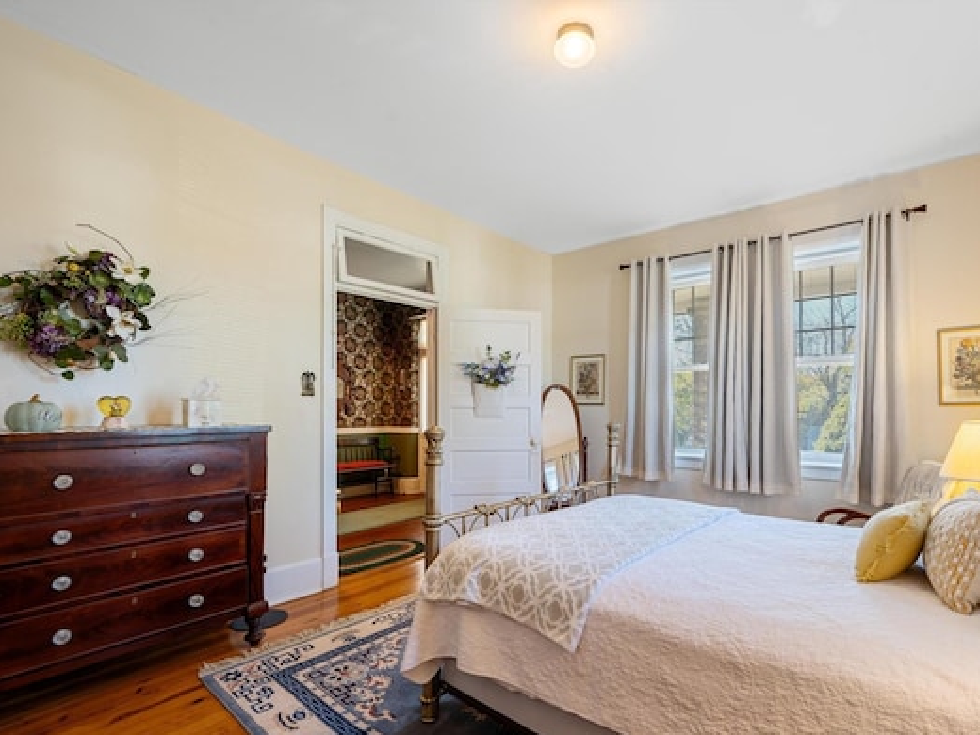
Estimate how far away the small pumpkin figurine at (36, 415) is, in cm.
194.9
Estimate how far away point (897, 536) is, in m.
1.446
